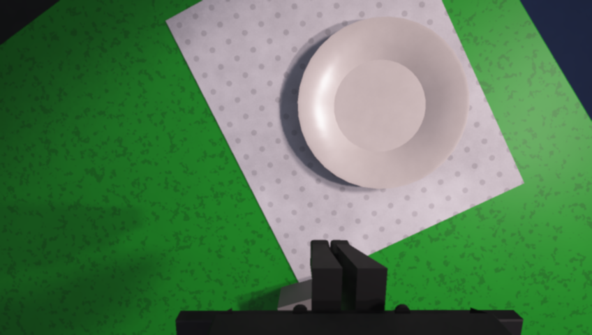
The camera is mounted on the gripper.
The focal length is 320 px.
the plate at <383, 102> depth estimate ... 28.9 centimeters
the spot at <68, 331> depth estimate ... 32.6 centimeters
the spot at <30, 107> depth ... 30.7 centimeters
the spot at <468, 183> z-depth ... 29.6 centimeters
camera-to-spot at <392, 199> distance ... 30.0 centimeters
